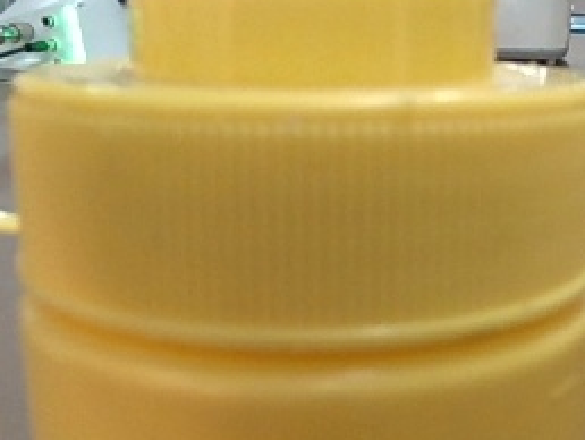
the surface at (490, 330) depth estimate:
8.7 centimetres
the surface at (5, 407) camera distance:
36.5 centimetres
the surface at (109, 248) depth estimate:
8.7 centimetres
camera depth of the surface at (23, 3):
122.6 centimetres
shallower of the surface at (157, 144) and the surface at (69, 30):
The surface at (157, 144)
